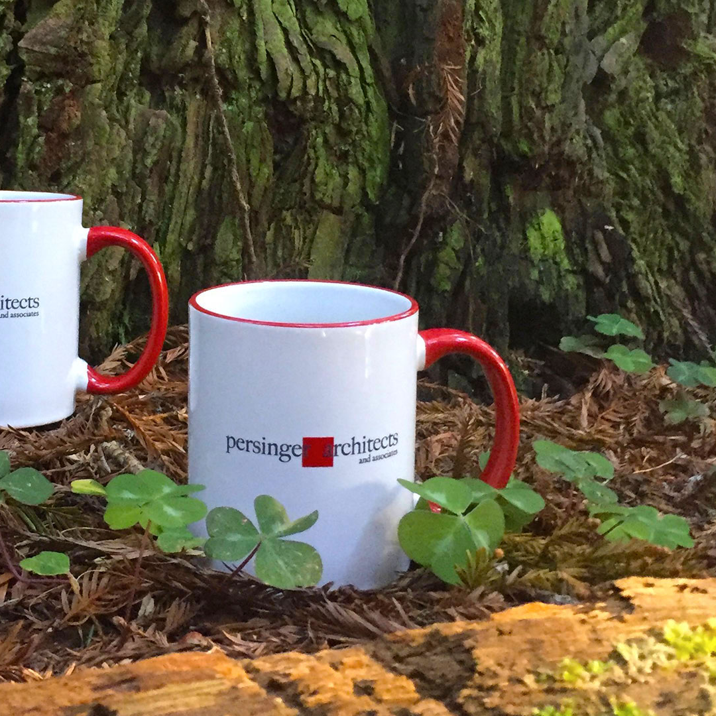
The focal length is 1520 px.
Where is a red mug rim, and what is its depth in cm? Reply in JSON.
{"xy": [297, 325], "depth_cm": 51.4}
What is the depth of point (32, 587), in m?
0.525
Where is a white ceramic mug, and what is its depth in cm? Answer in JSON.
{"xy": [323, 410], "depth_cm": 51.9}
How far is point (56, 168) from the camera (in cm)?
76.5
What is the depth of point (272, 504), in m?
0.510
